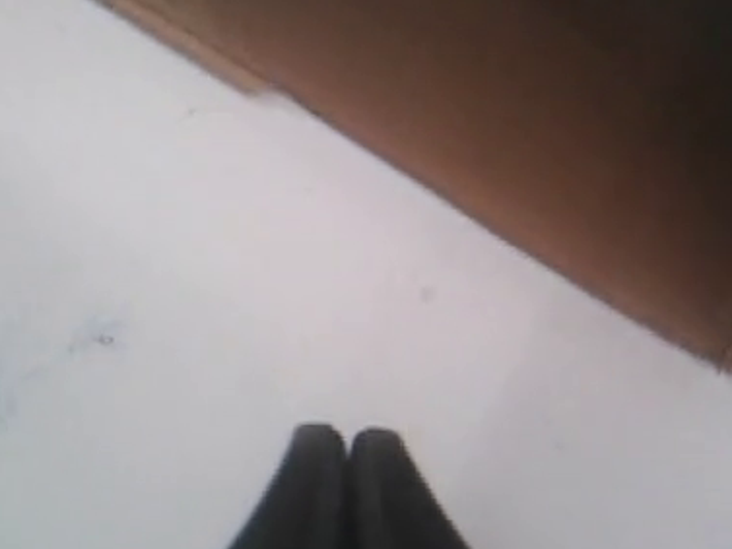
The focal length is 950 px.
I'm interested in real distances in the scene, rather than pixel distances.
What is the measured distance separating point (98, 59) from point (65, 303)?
0.057 meters

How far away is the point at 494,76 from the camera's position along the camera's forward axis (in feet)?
0.763

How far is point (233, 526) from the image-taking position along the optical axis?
0.207m

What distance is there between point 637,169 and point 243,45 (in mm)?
100

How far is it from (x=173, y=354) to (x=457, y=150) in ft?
0.268

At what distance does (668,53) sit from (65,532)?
7.19 inches

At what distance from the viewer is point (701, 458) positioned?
0.767 ft

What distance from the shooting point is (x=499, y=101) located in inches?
9.14

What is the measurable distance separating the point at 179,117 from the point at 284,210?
0.032 metres

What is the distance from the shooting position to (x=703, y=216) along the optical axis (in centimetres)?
23.8

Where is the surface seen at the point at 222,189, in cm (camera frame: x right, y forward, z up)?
(-3.3, 22.0, 2.0)

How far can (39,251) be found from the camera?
0.687 feet

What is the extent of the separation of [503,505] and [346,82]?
0.346 feet

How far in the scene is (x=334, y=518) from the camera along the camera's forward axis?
92 mm

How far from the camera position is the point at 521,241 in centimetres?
23.0

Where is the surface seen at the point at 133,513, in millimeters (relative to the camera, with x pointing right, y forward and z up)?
(-50, 204, -51)

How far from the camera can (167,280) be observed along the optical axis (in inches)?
8.42

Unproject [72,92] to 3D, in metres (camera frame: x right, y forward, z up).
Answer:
(-0.066, 0.217, 0.041)
